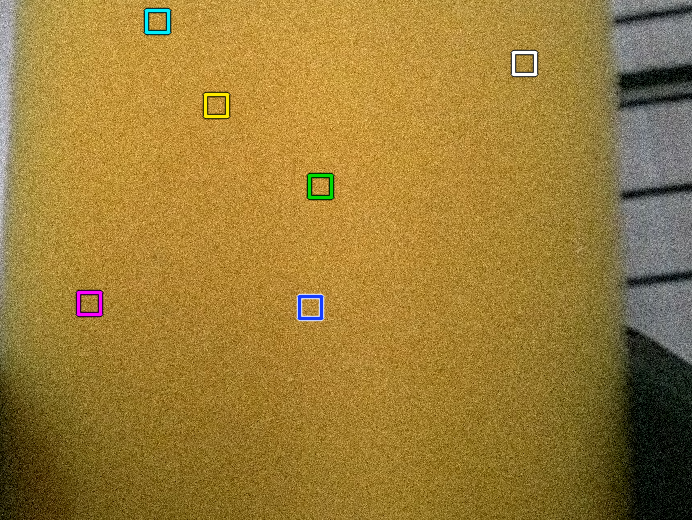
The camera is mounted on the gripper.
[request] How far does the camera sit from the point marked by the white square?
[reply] 7.9 cm
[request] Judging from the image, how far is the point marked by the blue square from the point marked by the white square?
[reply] 3.4 cm
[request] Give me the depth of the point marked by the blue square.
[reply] 7.2 cm
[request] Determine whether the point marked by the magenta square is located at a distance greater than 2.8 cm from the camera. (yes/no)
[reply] yes
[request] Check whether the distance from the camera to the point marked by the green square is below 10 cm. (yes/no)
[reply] yes
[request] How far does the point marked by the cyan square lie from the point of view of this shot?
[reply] 7.3 cm
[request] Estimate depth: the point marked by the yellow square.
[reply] 7.3 cm
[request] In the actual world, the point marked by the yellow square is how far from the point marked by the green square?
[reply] 1.4 cm
